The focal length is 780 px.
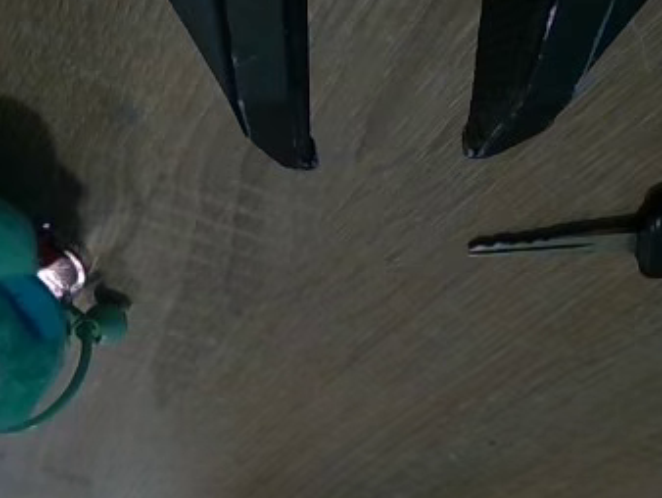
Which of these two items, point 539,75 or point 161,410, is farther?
point 161,410

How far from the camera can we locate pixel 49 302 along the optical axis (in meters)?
0.185

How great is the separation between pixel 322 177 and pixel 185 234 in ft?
0.137

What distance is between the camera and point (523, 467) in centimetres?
31.9

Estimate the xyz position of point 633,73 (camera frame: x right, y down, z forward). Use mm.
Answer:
(62, -36, 160)

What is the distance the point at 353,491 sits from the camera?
342 millimetres

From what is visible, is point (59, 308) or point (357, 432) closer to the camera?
point (59, 308)

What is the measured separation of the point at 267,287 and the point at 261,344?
1.23 inches

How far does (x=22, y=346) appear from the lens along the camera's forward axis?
0.595 ft

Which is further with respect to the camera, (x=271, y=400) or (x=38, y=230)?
(x=271, y=400)

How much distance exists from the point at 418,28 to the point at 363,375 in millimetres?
138

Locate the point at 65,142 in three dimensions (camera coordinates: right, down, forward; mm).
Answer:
(-60, -24, 177)

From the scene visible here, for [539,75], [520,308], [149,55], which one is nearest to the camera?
[539,75]

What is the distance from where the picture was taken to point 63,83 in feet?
0.537

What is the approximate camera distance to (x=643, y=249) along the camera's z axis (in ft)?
0.645

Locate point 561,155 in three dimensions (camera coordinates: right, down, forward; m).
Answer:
(0.052, -0.021, 0.179)

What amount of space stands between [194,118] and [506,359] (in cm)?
13.3

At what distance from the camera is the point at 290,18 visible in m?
0.077

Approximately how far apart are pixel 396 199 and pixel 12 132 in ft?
0.295

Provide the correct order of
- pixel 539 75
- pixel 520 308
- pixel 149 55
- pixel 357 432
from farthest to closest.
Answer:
1. pixel 357 432
2. pixel 520 308
3. pixel 149 55
4. pixel 539 75

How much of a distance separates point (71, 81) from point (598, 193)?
0.123 m

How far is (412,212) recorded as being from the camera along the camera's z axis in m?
0.195

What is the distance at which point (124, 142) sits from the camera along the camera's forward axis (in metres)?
0.177
